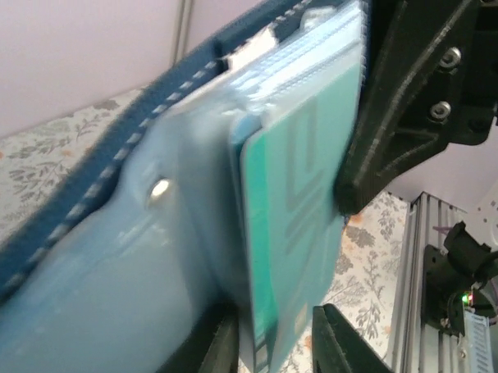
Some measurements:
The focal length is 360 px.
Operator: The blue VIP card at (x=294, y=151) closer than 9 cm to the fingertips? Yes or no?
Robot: yes
